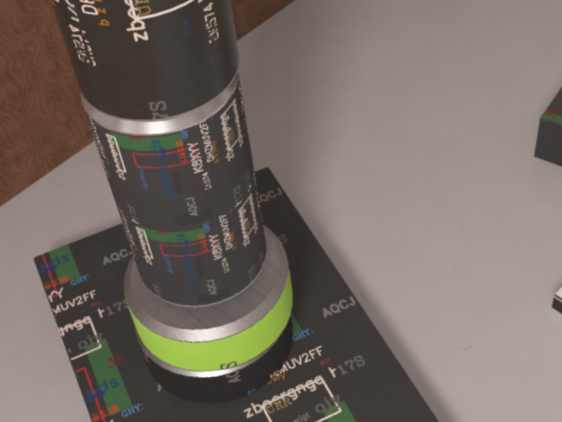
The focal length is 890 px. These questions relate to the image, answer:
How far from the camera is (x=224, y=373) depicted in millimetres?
458

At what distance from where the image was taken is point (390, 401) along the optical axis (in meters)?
0.473

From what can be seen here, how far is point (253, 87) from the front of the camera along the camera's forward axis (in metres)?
0.710

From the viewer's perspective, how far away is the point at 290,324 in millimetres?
490

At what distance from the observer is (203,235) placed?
399 mm

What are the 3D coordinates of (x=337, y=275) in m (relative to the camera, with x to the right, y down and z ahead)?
(0.034, 0.039, 0.534)

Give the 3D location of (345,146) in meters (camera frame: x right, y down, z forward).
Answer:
(0.047, -0.047, 0.654)

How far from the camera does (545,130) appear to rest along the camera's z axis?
0.605 m

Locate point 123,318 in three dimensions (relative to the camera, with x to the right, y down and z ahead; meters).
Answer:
(-0.093, 0.063, 0.528)

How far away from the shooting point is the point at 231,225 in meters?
0.405

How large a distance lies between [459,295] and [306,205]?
0.416ft

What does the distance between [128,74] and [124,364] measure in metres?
0.227

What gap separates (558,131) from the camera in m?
0.599

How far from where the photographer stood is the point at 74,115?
657mm

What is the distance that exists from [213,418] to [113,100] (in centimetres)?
20.7
